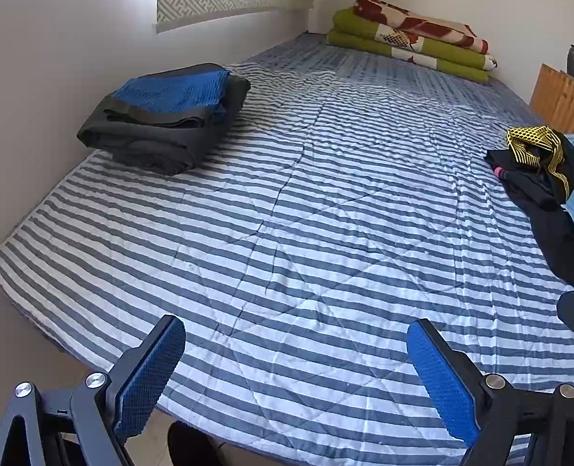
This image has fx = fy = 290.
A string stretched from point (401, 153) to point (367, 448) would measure 0.488m.
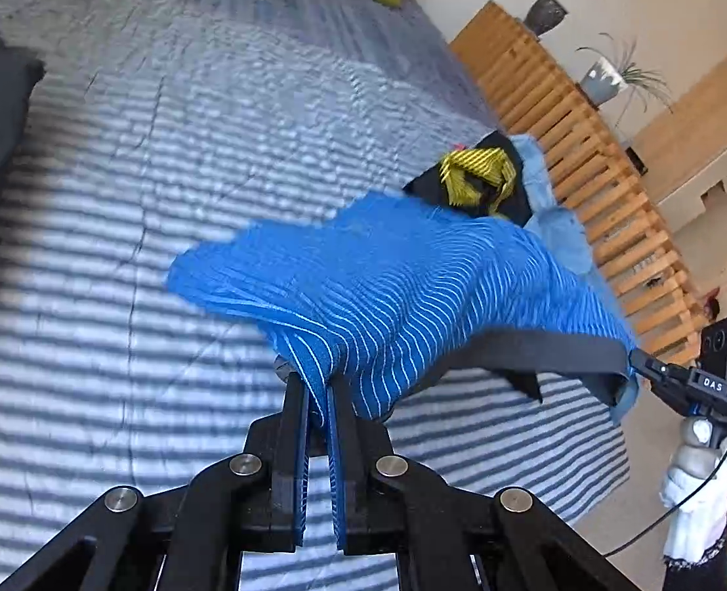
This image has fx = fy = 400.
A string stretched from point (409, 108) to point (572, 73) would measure 0.865m.
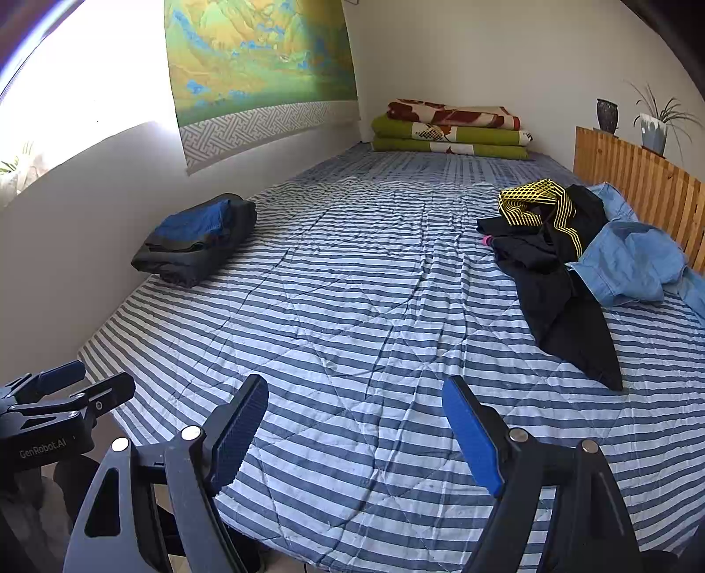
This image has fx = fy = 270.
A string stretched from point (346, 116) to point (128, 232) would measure 1.497m.
